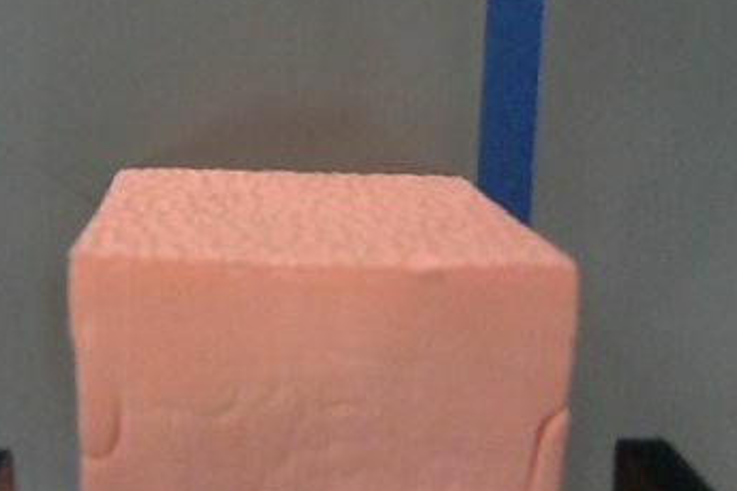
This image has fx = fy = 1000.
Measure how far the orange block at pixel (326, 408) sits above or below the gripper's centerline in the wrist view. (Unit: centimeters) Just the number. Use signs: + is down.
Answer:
-2.7
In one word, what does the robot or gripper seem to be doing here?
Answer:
Grasping
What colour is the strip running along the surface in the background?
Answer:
The strip is blue.
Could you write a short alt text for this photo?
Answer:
A salmon-coloured block with a bumpy top sits between dark gripper tips, above a grey surface with a strip across it.
